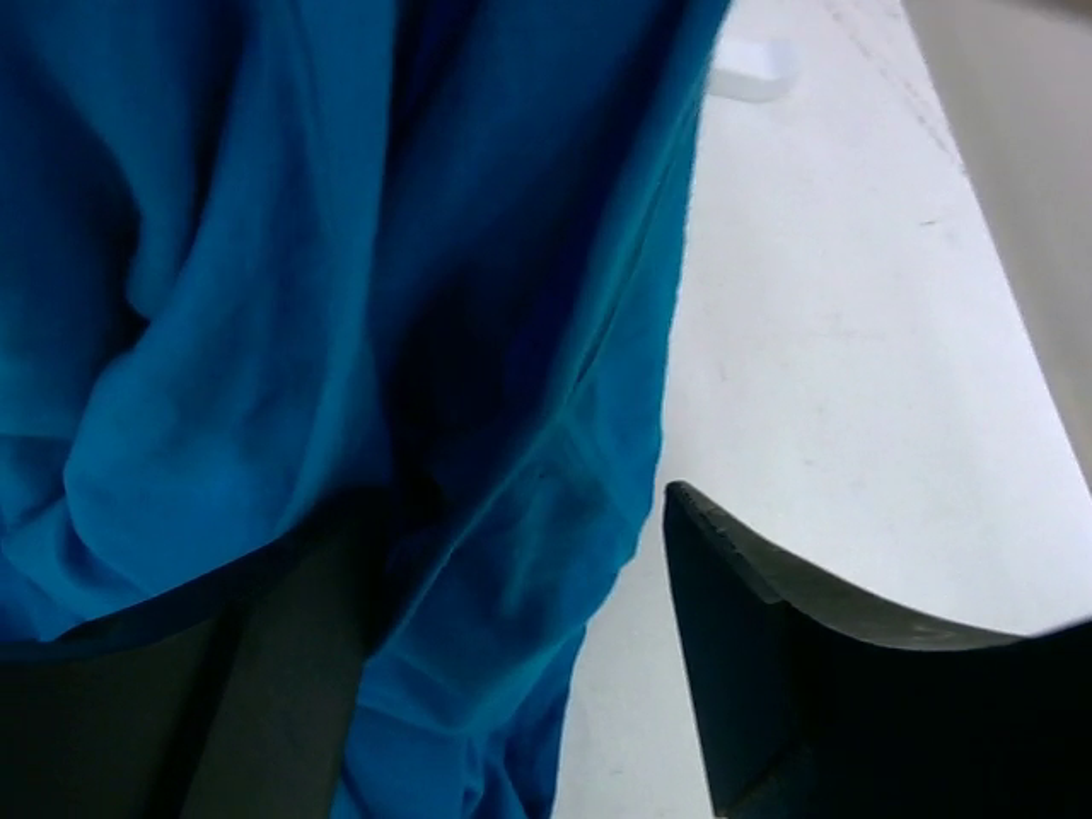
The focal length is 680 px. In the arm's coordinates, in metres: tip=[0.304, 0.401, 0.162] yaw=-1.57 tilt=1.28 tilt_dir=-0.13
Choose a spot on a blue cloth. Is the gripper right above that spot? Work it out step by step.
Blue cloth: at (328, 246)
Going straight down, the gripper lands at: (525, 501)
Error right in the picture ≈ -0.050 m
Error up in the picture ≈ 0.023 m
Picture right, in the arm's axes = (cos(yaw), sin(yaw)) = (cos(-1.57), sin(-1.57)) = (0.001, -1.000)
Picture up, in the arm's axes = (-sin(yaw), cos(yaw)) = (1.000, 0.001)
Move = error right · picture right + error up · picture up = -0.050 · (0.001, -1.000) + 0.023 · (1.000, 0.001) = (0.023, 0.050) m
Target = tip + move = (0.304, 0.401) + (0.023, 0.050) = (0.327, 0.451) m
Length of the move = √(0.023² + 0.050²) = 0.055 m
Lined up (within 0.02 m)? 0.055 ≥ 0.02, so no
